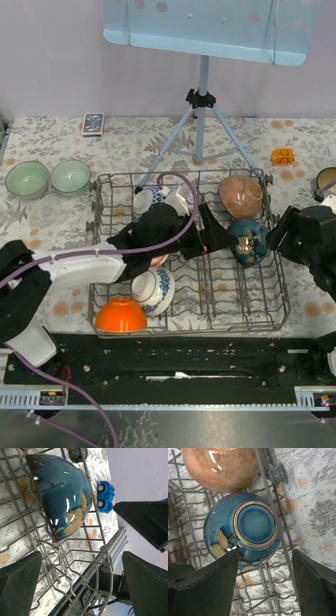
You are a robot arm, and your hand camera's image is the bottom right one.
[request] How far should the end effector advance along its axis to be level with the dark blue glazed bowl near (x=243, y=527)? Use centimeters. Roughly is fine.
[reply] 4
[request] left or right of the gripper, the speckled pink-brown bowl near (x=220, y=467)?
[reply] left
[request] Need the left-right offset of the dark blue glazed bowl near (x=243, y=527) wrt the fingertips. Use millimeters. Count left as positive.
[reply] 26
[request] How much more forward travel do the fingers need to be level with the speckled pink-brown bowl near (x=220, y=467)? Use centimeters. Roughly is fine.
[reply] 12
